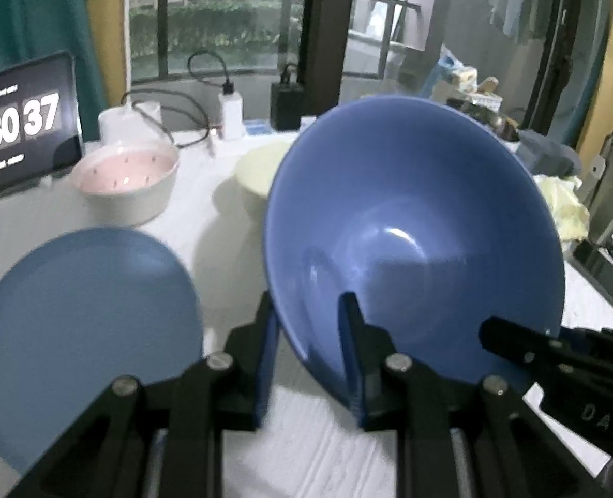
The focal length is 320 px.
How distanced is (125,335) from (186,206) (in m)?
0.172

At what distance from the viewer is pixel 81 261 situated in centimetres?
20.9

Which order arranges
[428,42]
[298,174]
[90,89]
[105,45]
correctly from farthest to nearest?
[428,42] > [90,89] > [105,45] > [298,174]

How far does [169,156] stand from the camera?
30.9 centimetres

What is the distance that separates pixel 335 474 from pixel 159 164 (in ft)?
1.101

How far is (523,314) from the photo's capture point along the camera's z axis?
5.86 inches

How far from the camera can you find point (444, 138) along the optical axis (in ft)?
0.552

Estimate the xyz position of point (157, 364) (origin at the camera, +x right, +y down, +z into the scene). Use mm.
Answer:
(-91, 73, 171)

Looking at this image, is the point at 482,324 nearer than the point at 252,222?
Yes

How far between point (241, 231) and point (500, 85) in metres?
0.924

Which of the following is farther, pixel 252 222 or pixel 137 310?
pixel 252 222

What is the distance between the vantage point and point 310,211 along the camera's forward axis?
0.159 metres

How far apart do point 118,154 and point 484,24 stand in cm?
87.9

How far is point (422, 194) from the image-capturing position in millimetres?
195

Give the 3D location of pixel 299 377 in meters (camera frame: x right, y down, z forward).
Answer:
(-0.004, 0.085, 0.198)

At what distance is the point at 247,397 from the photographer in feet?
0.245

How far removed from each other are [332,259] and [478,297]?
9.6cm

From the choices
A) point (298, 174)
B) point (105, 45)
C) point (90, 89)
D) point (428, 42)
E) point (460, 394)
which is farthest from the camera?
point (428, 42)

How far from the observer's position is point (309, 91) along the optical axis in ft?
1.816

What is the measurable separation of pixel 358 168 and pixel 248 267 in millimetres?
135

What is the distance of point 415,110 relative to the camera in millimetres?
156

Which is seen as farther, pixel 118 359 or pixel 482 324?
pixel 118 359

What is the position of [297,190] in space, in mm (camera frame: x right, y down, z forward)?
(-4, -26, 142)
